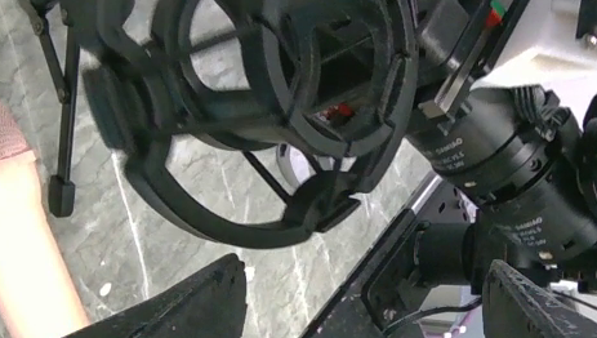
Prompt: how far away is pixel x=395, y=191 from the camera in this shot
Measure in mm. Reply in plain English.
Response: Its depth is about 551 millimetres.

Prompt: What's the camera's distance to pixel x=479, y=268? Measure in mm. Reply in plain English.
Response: Depth: 479 millimetres.

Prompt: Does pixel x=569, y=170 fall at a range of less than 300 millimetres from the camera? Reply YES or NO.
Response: YES

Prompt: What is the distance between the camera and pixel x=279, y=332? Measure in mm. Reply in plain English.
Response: Around 430 millimetres.

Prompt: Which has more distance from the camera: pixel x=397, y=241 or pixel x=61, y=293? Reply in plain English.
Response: Pixel x=397, y=241 is further.

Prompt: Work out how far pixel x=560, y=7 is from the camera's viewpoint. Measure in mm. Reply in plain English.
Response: Close to 153 millimetres.

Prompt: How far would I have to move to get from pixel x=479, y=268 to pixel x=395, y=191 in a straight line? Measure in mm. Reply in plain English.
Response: Estimated: 118 millimetres.

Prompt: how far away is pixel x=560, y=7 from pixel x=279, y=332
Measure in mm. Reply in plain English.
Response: Roughly 338 millimetres in a straight line.

